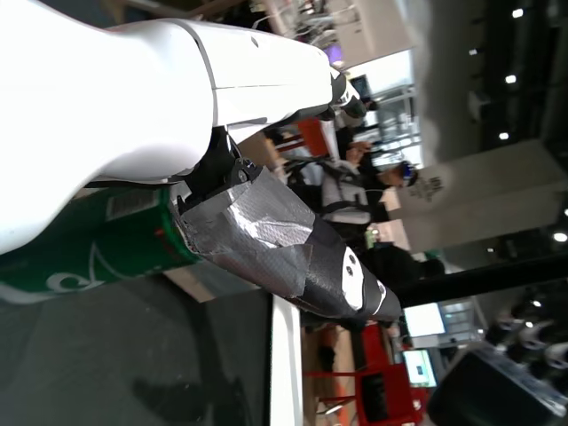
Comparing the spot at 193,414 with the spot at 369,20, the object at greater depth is the spot at 369,20.
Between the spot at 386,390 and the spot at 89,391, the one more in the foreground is the spot at 89,391.
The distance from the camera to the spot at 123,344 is 28 centimeters.
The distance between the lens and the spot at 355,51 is 164 centimeters.
